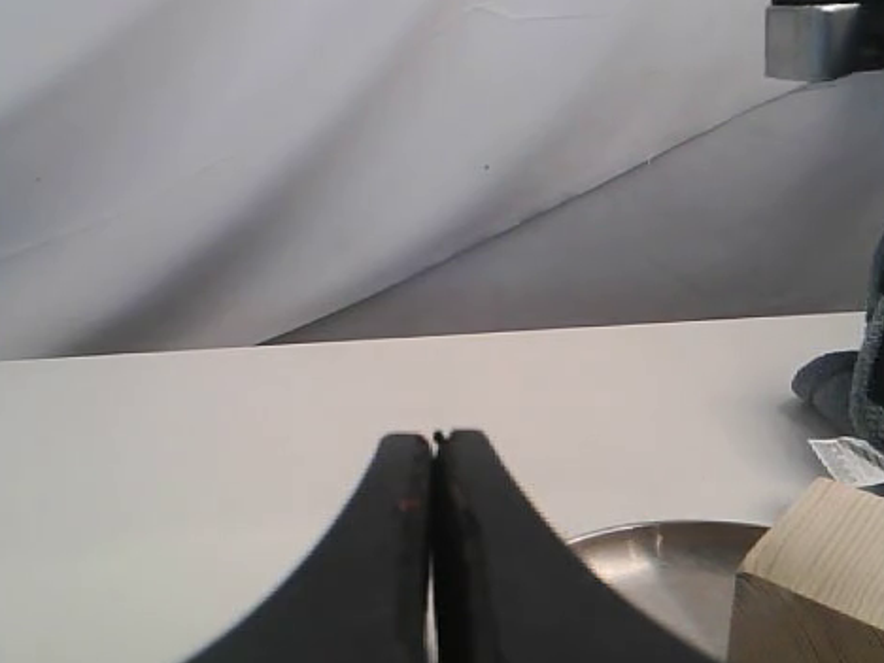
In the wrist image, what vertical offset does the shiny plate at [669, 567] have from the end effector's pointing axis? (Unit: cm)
down by 15.8
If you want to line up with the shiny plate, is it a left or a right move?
right
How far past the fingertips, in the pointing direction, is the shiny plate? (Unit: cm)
20.3
